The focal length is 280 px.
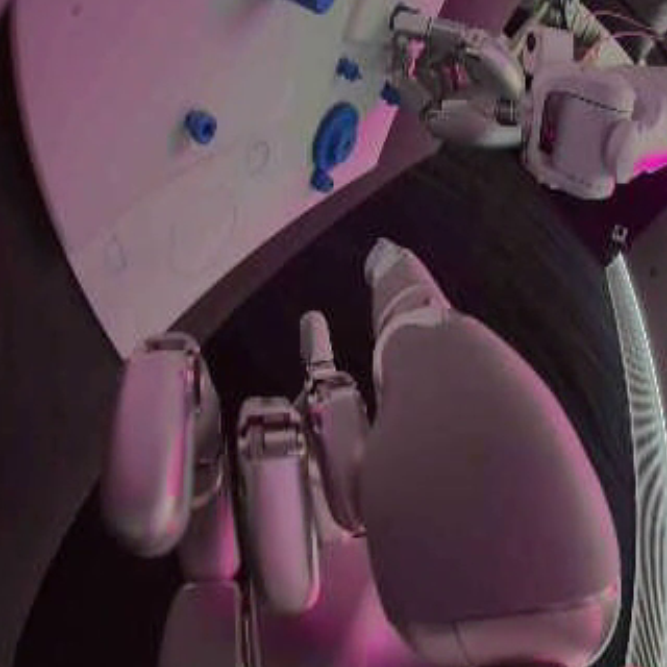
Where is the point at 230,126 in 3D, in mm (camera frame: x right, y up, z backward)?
(-71, 108, -166)

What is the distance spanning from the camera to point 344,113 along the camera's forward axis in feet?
0.82

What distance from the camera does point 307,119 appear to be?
23.0cm

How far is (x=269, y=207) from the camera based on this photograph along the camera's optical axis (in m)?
0.27

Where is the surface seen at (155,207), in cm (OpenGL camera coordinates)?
(-11.0, 6.2, -15.3)

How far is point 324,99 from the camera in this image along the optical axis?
8.94 inches

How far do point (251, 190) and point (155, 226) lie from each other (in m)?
0.09

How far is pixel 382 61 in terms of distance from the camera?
9.84 inches

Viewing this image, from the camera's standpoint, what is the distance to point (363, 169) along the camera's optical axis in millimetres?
406

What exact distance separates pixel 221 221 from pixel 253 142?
2.19 inches

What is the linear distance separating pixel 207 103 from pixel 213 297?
0.17 metres

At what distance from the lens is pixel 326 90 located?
8.68 inches

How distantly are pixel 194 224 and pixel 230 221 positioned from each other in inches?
1.56

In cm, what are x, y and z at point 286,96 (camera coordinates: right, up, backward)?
(-4.1, 14.3, -19.1)

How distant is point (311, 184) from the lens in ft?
0.99

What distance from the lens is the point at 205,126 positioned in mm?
127
